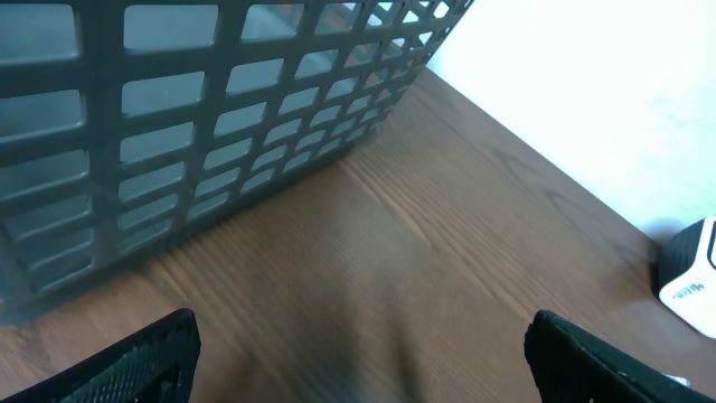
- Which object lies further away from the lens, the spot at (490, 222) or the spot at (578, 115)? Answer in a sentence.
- The spot at (578, 115) sits farther back.
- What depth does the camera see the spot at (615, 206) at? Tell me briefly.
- 56.1 centimeters.
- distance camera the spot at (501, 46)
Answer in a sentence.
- That's 54.0 centimeters.
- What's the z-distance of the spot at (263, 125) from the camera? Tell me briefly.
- 17.5 centimeters from the camera.
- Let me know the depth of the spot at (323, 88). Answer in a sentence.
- The spot at (323, 88) sits about 19.2 centimeters away.
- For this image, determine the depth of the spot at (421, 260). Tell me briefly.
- 31.6 centimeters, roughly.
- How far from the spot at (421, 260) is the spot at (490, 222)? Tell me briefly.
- Best guess: 12.3 centimeters.
